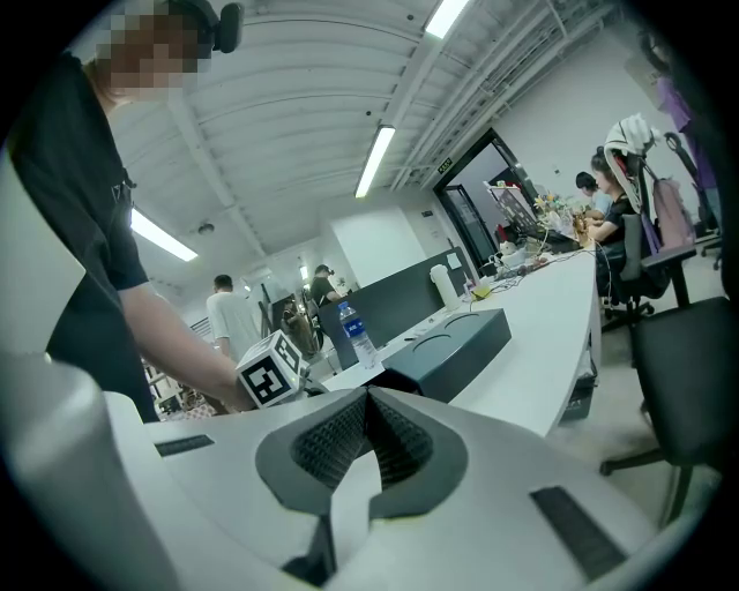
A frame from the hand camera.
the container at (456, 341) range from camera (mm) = 293
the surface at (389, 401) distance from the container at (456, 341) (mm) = 253
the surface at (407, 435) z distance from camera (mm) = 68
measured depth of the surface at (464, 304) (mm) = 716
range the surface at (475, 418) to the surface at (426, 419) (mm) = 23
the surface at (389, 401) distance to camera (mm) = 87
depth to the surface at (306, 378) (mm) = 260
